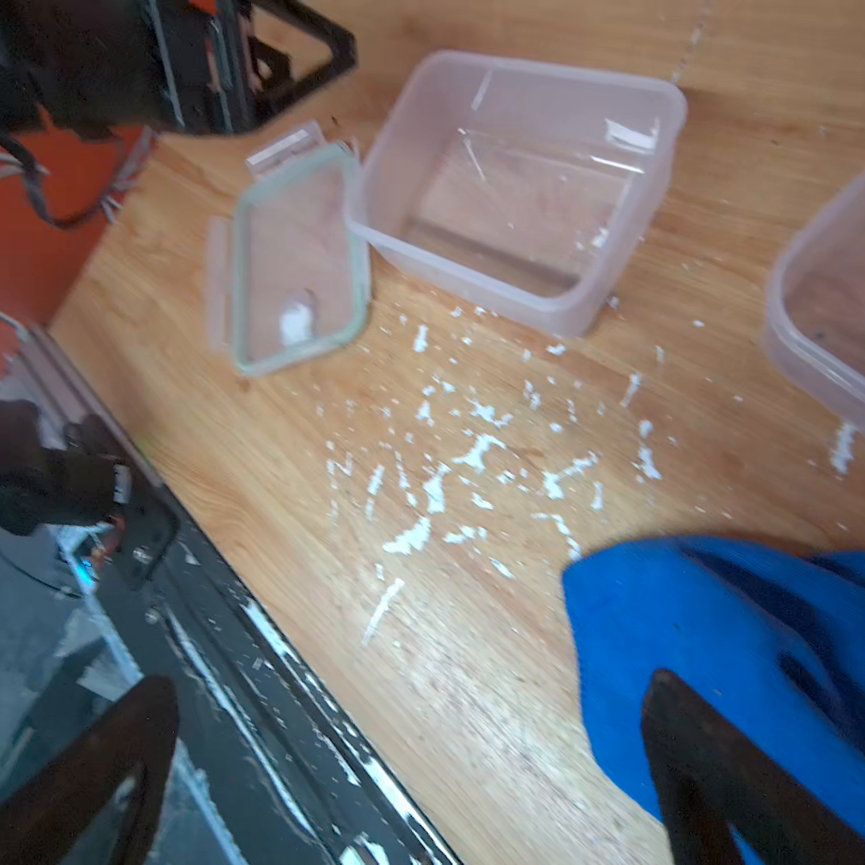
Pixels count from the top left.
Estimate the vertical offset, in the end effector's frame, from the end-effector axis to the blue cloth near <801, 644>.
down: 8.2 cm
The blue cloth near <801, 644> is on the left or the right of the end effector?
right
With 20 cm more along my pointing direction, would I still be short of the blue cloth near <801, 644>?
no
